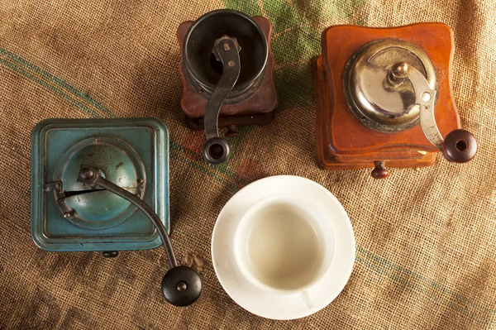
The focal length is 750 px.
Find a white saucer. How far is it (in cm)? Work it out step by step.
Location: (271, 299)
Endpoints: (217, 275), (349, 222)
Apparent size = sqrt((349 - 217)**2 + (275 - 222)**2) = 142 px
True size ~ 13.6 cm
Depth = focal length * true size / apparent size = 750 * 13.6 / 142 = 71.8 cm
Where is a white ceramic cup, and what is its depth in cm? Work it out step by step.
Location: (284, 245)
Endpoints: (264, 198), (311, 307)
Apparent size = sqrt((311 - 264)**2 + (307 - 198)**2) = 119 px
True size ~ 11.0 cm
Depth = focal length * true size / apparent size = 750 * 11.0 / 119 = 69.3 cm
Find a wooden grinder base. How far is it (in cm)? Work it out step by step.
Location: (349, 129)
Endpoints: (334, 169), (426, 23)
Apparent size = sqrt((426 - 334)**2 + (169 - 23)**2) = 173 px
True size ~ 15.4 cm
Depth = focal length * true size / apparent size = 750 * 15.4 / 173 = 66.8 cm
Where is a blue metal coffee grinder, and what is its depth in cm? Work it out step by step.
Location: (107, 193)
Endpoints: (44, 120), (197, 297)
Apparent size = sqrt((197 - 44)**2 + (297 - 120)**2) = 234 px
True size ~ 21.3 cm
Depth = focal length * true size / apparent size = 750 * 21.3 / 234 = 68.3 cm
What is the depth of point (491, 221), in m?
0.771
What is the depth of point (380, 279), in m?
0.766
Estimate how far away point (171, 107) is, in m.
0.769
